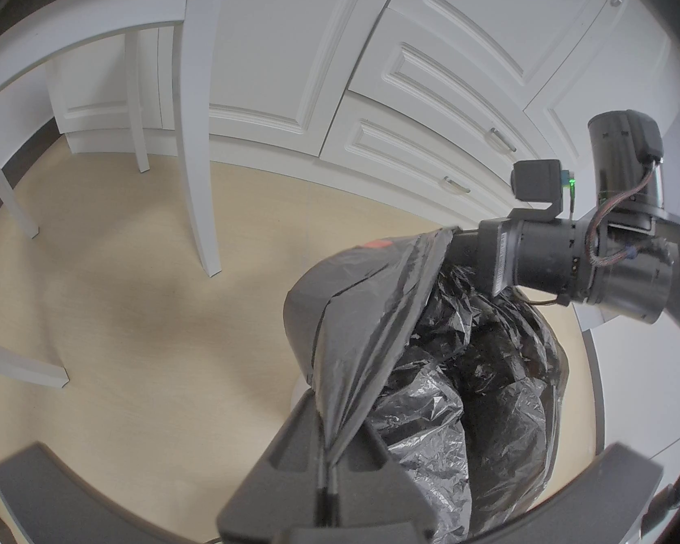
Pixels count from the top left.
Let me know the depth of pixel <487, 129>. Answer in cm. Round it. 40
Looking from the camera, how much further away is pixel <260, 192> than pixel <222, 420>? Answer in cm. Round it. 24
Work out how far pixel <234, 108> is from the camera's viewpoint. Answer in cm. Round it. 36
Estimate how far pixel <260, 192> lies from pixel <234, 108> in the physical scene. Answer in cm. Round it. 20
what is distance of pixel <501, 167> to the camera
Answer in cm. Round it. 49
